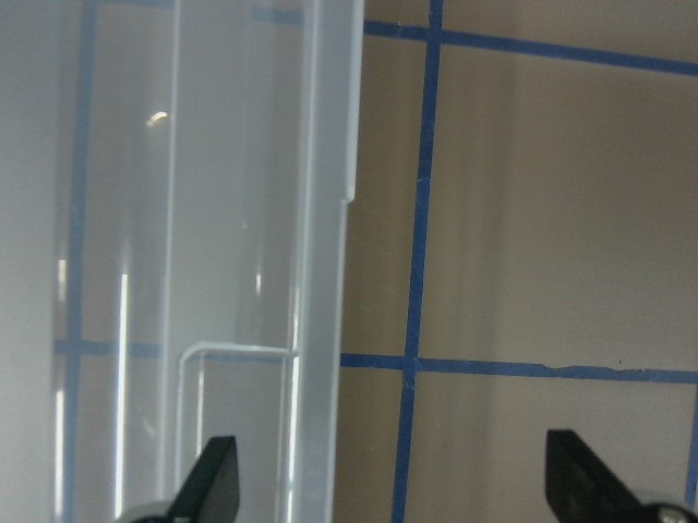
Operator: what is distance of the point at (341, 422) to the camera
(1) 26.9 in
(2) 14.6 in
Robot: 2
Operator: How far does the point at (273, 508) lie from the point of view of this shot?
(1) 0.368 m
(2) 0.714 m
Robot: 1
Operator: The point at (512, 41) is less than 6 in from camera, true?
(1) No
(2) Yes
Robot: 1
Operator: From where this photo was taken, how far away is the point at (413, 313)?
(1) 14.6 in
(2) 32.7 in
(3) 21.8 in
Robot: 1
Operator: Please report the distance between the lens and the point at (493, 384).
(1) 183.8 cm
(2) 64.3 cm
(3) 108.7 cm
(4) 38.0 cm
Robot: 4
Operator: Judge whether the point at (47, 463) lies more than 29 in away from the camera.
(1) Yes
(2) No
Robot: 2
